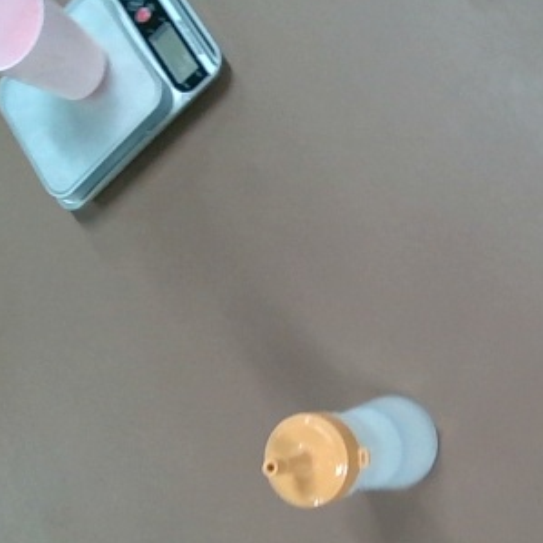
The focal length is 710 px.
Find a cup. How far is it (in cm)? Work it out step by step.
Pixel: (20, 37)
Endpoints: (4, 75), (64, 11)
Size in the image = sqrt((64 - 4)^2 + (75 - 11)^2) = 88 px
Physical size ≈ 6.8 cm
Depth = focal length * physical size / size in the image = 710 * 6.8 / 88 = 54.9 cm
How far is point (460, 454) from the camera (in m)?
0.53
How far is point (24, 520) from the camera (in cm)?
67.7
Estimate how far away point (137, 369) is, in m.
0.63
